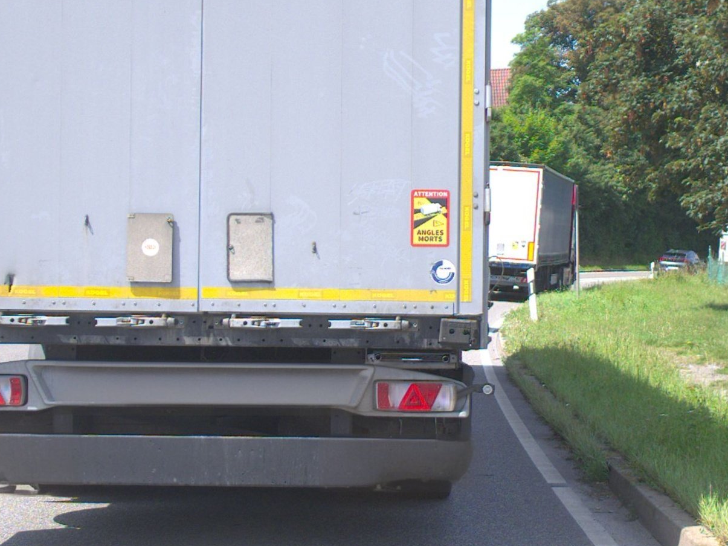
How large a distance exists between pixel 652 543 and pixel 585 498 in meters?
1.76

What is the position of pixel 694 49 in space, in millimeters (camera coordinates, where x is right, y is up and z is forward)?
(6971, 4678, 43850)

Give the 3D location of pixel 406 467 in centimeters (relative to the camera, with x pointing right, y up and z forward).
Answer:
(19, -86, 915)

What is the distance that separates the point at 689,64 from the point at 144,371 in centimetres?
3344

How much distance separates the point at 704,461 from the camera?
1216 cm

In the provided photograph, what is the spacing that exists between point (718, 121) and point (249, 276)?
28.4m

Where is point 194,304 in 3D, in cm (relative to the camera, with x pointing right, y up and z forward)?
(-74, -14, 903)

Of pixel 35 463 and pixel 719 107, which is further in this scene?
pixel 719 107

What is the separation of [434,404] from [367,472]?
425mm

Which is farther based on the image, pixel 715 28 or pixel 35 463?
pixel 715 28

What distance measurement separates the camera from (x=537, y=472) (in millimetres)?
13686

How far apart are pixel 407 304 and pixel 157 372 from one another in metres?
2.73

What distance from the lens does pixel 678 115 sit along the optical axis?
121 feet

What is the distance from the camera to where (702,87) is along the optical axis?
36136 mm

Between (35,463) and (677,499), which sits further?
(677,499)

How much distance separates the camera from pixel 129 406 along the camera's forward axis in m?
9.40

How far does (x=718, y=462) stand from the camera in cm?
1195

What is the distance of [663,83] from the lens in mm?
43058

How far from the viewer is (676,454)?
12.5 metres

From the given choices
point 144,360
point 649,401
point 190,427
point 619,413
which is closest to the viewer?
point 190,427

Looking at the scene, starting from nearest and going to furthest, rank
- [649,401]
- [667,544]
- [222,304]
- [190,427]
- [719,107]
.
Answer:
[222,304]
[190,427]
[667,544]
[649,401]
[719,107]

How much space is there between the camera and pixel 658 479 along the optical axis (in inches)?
460

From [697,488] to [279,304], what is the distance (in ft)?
9.38
